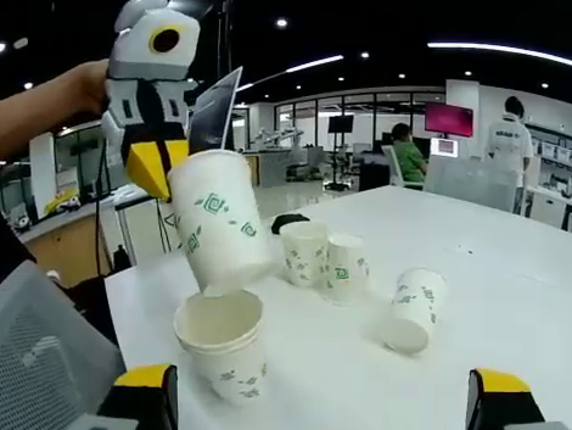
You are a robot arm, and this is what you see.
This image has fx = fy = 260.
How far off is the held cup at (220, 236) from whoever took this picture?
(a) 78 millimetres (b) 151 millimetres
b
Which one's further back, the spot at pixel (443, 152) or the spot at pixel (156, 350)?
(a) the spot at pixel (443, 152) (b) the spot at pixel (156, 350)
a
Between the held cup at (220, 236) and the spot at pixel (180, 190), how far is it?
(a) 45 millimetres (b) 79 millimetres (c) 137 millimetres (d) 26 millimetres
a
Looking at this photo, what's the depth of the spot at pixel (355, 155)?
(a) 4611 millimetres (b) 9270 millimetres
a
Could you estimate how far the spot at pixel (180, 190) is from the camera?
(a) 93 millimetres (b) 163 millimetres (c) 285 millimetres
b
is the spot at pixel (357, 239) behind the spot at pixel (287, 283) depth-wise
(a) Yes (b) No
b
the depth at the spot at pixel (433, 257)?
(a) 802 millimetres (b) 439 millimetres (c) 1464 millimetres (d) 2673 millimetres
b
